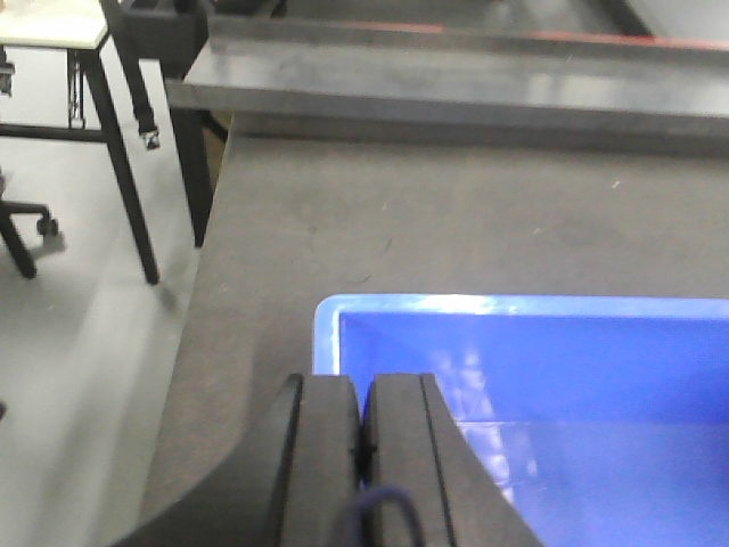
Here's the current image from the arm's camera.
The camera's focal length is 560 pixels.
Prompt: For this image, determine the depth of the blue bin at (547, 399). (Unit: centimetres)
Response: about 48.0 cm

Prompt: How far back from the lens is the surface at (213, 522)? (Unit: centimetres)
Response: about 6.8 cm

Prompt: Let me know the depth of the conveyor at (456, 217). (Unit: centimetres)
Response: about 76.3 cm

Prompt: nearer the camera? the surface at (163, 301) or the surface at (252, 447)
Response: the surface at (252, 447)

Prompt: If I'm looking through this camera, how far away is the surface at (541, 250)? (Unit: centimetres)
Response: about 71.8 cm

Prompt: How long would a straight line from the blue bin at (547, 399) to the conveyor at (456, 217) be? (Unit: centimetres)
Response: about 33.1 cm

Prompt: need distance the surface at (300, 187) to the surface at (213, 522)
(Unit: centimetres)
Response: about 70.0 cm

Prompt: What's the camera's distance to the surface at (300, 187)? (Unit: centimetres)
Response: about 75.8 cm

